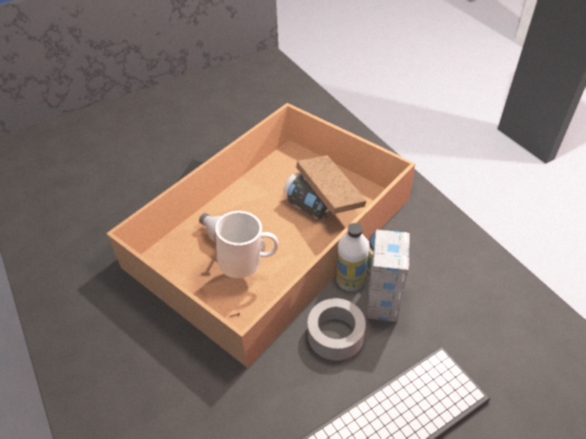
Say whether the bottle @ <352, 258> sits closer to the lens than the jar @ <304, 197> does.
yes

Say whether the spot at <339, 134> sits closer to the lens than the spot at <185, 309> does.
no

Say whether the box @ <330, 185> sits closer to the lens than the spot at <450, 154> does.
yes

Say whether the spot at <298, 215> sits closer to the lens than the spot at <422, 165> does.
yes

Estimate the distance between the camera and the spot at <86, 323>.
1.15 m

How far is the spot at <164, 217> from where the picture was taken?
1.27 m

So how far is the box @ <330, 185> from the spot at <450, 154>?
1.31 m

